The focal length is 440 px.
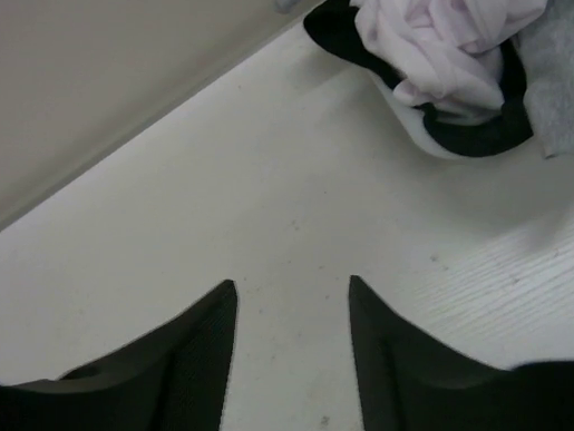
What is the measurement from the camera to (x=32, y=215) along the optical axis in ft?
2.142

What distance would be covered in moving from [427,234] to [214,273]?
0.226 m

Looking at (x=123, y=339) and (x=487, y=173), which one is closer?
(x=487, y=173)

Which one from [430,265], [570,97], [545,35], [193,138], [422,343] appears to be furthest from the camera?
[193,138]

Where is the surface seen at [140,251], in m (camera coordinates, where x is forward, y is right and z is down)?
(0.533, -0.175, 0.043)

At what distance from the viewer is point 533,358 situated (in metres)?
0.320

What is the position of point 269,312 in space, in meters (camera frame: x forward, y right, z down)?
(0.431, -0.017, 0.096)

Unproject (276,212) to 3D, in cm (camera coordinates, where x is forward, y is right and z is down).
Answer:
(46.6, -1.0, -0.3)

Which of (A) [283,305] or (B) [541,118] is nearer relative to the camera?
(B) [541,118]

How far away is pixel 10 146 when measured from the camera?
602mm

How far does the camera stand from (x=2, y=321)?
60.4 cm

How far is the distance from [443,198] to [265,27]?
1.073ft

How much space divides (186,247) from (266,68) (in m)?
0.238

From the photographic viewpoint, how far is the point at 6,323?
1.964 feet

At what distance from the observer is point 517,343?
1.075 ft

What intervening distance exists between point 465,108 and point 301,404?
28.2cm

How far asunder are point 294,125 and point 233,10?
0.558 ft

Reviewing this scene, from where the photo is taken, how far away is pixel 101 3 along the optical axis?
48.3cm

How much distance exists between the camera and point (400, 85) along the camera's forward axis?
307mm

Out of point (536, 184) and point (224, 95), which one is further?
point (224, 95)

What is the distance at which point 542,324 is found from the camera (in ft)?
1.066

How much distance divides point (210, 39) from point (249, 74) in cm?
6.8

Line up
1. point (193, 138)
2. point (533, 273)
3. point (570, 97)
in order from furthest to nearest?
point (193, 138)
point (533, 273)
point (570, 97)
